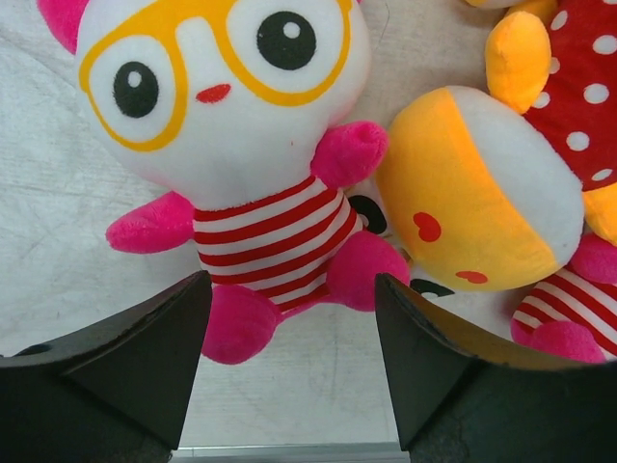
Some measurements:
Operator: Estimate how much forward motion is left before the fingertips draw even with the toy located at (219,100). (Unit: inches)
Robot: 1.8 inches.
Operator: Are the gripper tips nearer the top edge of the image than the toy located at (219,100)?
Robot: No.
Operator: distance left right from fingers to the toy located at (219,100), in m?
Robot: 0.028 metres left.
